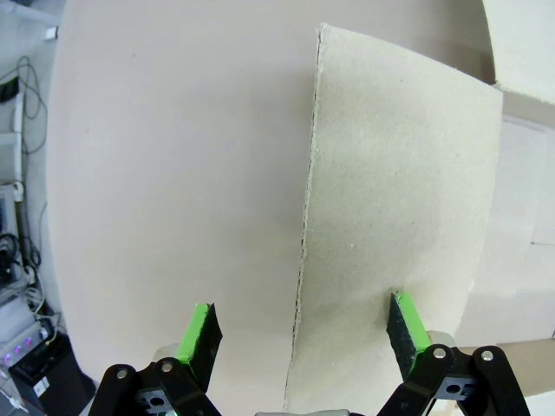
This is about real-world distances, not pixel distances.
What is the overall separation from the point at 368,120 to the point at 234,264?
218 mm

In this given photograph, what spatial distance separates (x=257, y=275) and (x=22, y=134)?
181.2 centimetres

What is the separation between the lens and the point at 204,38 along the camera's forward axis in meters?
0.25

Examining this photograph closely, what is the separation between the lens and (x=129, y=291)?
1.090 feet

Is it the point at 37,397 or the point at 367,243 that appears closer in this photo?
the point at 367,243

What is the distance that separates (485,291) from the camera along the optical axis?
27.9cm

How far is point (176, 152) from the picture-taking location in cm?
28.2

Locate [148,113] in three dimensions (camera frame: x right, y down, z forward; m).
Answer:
(-0.132, -0.108, 0.275)

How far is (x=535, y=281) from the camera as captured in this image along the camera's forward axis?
268mm

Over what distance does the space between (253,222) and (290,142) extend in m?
0.08

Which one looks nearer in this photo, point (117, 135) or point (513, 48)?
point (513, 48)

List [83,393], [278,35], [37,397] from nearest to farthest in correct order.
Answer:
[278,35]
[37,397]
[83,393]

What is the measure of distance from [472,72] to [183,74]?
27.0 centimetres

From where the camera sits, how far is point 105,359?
1.227 ft

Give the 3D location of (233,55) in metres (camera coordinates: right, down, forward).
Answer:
(-0.045, -0.151, 0.252)

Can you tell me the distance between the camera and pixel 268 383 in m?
0.34

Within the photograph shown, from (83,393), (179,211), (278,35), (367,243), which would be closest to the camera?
(367,243)

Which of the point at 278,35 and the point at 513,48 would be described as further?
the point at 278,35

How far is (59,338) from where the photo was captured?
1.59 metres

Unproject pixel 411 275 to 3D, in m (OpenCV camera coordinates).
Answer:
(0.062, 0.025, 0.143)

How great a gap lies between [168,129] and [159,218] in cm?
9.0

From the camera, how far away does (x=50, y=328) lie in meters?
1.56

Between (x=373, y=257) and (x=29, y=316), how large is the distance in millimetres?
2241
